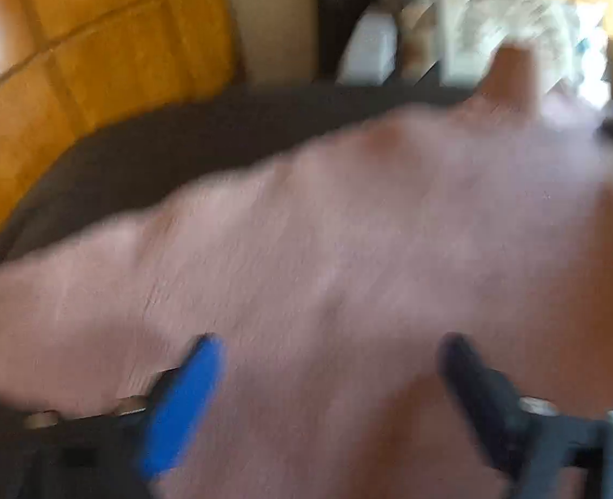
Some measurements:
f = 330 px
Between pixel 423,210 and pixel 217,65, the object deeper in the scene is pixel 217,65.
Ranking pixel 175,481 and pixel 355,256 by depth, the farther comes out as pixel 355,256.
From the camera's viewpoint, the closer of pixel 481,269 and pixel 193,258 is pixel 481,269.
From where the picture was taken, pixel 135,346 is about 6.7 in away.
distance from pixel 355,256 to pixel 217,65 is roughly 38.1 in
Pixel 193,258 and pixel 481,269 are 6.7 in apart.
